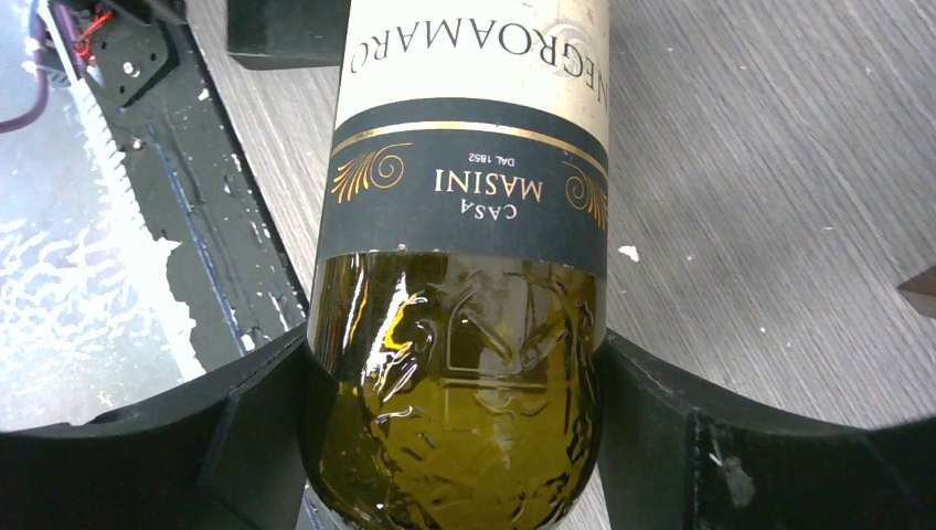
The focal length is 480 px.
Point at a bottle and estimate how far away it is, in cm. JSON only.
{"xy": [456, 319], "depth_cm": 9.3}
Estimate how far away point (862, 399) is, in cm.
20.3
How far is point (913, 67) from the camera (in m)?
0.191
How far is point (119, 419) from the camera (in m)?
0.073
